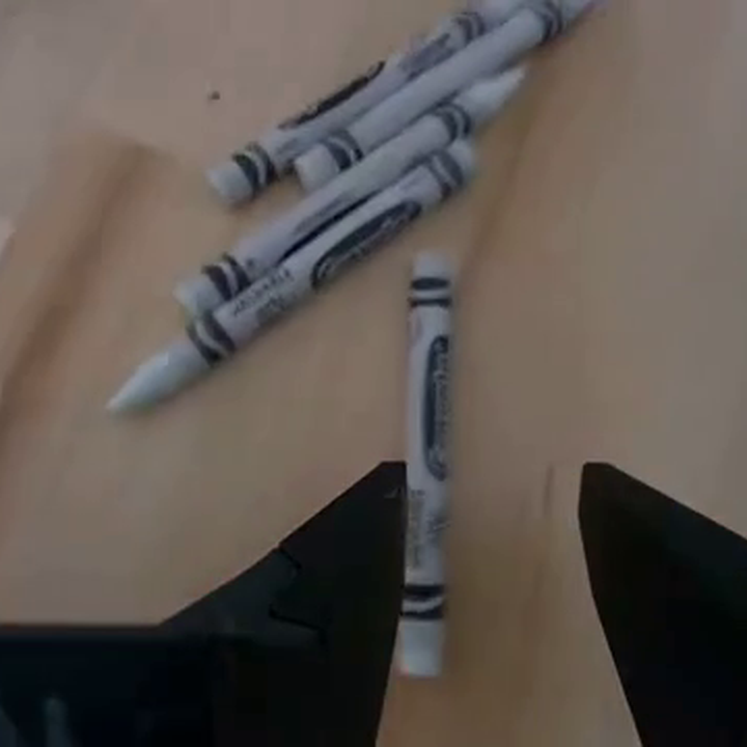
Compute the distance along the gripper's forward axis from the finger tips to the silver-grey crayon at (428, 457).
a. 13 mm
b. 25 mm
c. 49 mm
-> b
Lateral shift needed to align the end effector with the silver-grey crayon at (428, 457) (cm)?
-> left 1.2 cm
